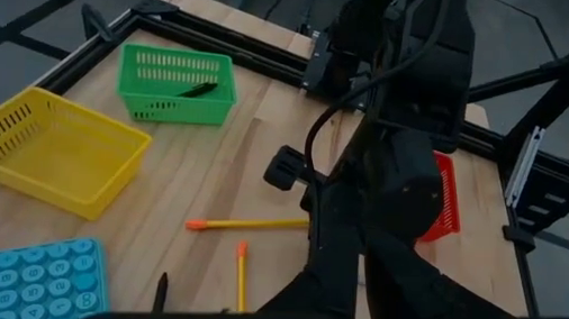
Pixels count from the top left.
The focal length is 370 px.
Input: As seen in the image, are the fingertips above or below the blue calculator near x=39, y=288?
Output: above
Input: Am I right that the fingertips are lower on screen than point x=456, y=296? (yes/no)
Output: no
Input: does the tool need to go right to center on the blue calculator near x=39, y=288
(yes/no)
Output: no
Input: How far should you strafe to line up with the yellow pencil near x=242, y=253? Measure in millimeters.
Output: 119mm left
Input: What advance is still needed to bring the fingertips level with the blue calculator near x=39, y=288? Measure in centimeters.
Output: 17.8cm
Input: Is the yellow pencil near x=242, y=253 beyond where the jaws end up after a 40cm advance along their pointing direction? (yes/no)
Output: no
